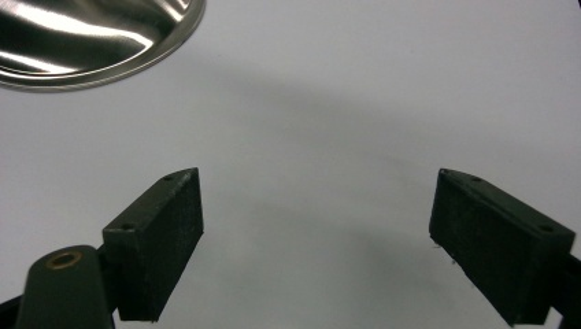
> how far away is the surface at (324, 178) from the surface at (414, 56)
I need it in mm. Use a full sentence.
The surface at (324, 178) lies at a distance from the surface at (414, 56) of about 102 millimetres.
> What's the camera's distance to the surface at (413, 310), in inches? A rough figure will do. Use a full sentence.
The range from the camera to the surface at (413, 310) is 4 inches.
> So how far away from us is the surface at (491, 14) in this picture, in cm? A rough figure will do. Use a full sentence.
The surface at (491, 14) appears at a camera distance of 20 centimetres.
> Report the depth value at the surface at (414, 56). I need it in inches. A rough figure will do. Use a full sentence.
In camera coordinates, the surface at (414, 56) has a depth of 7 inches.
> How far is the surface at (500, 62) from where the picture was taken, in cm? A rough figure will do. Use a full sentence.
The range from the camera to the surface at (500, 62) is 18 centimetres.
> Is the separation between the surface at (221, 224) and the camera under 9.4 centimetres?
no
